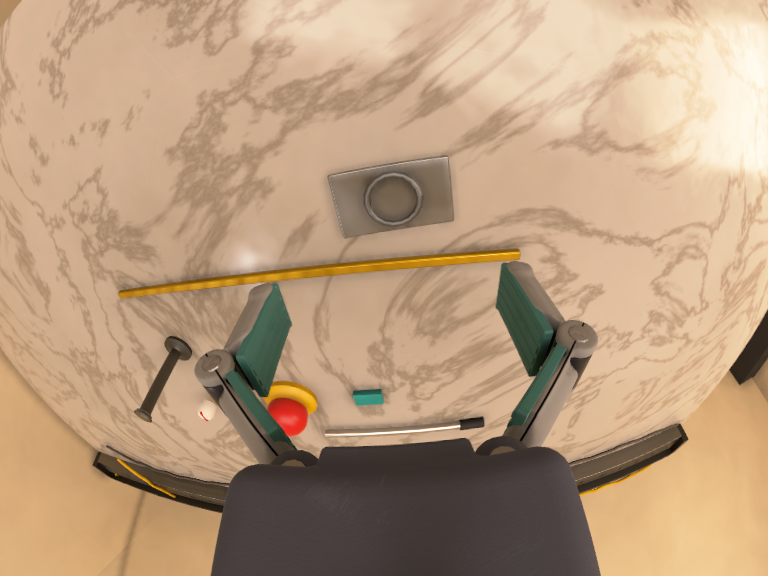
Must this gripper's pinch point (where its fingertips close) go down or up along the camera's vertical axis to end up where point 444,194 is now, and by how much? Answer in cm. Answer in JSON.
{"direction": "up", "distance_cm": 8.1}

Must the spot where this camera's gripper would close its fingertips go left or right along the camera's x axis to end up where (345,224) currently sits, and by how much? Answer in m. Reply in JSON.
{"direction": "left", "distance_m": 0.036}

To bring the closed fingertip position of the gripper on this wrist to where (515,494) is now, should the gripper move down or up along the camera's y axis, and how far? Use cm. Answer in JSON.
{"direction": "down", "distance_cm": 3.3}

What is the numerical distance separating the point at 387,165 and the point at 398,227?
0.056m

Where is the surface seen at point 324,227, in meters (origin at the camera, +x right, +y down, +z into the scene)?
(-0.053, -0.054, 0.271)

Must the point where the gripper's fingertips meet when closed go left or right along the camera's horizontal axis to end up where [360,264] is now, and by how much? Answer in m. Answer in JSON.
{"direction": "left", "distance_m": 0.025}

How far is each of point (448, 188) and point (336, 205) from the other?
0.095 metres

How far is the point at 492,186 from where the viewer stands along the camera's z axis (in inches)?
9.80

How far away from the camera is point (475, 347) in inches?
14.34

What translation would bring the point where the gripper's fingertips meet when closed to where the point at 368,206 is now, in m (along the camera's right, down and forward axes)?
(-0.016, -0.070, 0.114)

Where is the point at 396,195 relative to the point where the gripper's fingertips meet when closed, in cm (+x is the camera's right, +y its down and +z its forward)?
(0.7, -7.9, 11.4)

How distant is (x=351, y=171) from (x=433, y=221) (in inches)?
3.24

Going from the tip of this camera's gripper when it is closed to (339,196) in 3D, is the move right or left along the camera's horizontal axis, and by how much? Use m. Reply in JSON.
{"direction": "left", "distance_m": 0.040}

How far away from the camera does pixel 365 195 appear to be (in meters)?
0.245

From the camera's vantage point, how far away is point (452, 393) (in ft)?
1.377

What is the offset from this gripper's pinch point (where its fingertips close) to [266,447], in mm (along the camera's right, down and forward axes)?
(-35, 41, -63)

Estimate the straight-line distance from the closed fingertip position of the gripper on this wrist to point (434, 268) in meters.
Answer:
0.169

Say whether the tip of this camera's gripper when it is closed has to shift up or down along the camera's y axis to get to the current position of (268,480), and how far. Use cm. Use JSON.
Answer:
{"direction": "down", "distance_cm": 3.4}

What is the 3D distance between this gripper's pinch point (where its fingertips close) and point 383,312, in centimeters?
19.4

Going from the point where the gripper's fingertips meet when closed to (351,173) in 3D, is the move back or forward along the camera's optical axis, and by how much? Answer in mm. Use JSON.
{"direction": "forward", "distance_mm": 102}
